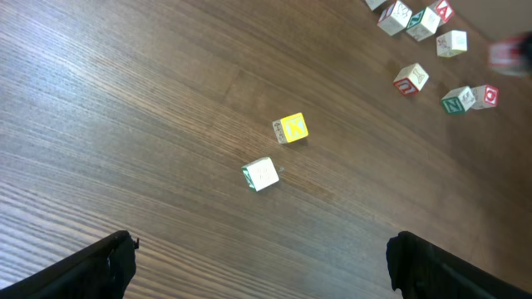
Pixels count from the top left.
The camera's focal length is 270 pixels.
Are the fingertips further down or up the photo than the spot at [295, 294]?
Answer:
Up
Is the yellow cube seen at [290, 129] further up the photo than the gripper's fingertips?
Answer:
Yes
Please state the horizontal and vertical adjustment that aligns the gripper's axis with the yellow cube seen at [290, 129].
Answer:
Right: 0.029 m, down: 0.047 m
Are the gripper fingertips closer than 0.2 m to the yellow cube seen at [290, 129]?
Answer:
No
